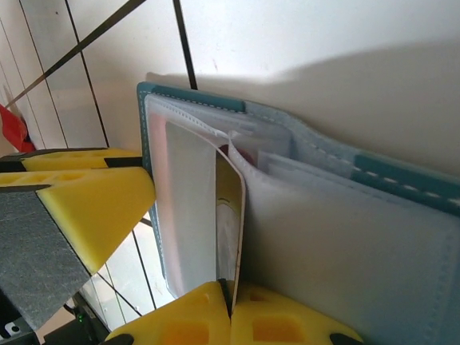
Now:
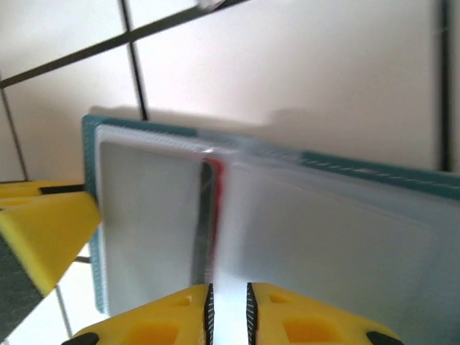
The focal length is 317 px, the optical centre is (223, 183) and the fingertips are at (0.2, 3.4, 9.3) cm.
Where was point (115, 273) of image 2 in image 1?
[168, 249]
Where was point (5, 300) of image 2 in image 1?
[57, 273]
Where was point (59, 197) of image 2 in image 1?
[111, 172]
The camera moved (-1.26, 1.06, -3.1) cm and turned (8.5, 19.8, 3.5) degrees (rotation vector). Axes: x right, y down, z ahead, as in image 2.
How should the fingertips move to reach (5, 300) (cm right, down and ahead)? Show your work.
Match in image 1: (57, 273)
Lens distortion: small
With the camera's turn undone = (57, 273) rotated by (-8.5, -19.8, -3.5) degrees = (-133, 385)
Shift in x = -133 − 5 = -138 px
Pixels from centre = -133 − 223 = -356 px
Depth = (focal length × move right − pixels from centre × move ahead) ÷ shift = (317 × (-1.26) − (-356) × (-3.1)) ÷ (-138) = (-399.42 − 1103.6) ÷ (-138) = -1503.02 ÷ (-138) = 10.9 cm
Right of the camera = (x − centre x) × depth ÷ focal length = (5 − 223) × 10.9 ÷ 317 = -7.5 cm
Down from the camera = (y − centre y) × depth ÷ focal length = (300 − 183) × 10.9 ÷ 317 = 4.0 cm
Offset = (right, down, depth) − fingertips = (-7.5, 4.0, 10.9) − (0.2, 3.4, 9.3) = (-7.7, 0.6, 1.6) cm
Between the fingers? no
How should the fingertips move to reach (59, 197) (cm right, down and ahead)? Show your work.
Match in image 1: (111, 172)
Lens distortion: small
With the camera's turn undone = (111, 172) rotated by (-8.5, -19.8, -3.5) degrees = (-37, 235)
Shift in x = -37 − 59 = -96 px
Pixels from centre = -37 − 223 = -260 px
Depth = (focal length × move right − pixels from centre × move ahead) ÷ shift = (317 × (-1.26) − (-260) × (-3.1)) ÷ (-96) = (-399.42 − 806) ÷ (-96) = -1205.42 ÷ (-96) = 12.6 cm
Right of the camera = (x − centre x) × depth ÷ focal length = (59 − 223) × 12.6 ÷ 317 = -6.5 cm
Down from the camera = (y − centre y) × depth ÷ focal length = (197 − 183) × 12.6 ÷ 317 = 0.6 cm
Offset = (right, down, depth) − fingertips = (-6.5, 0.6, 12.6) − (0.2, 3.4, 9.3) = (-6.7, -2.8, 3.3) cm
Between the fingers? no
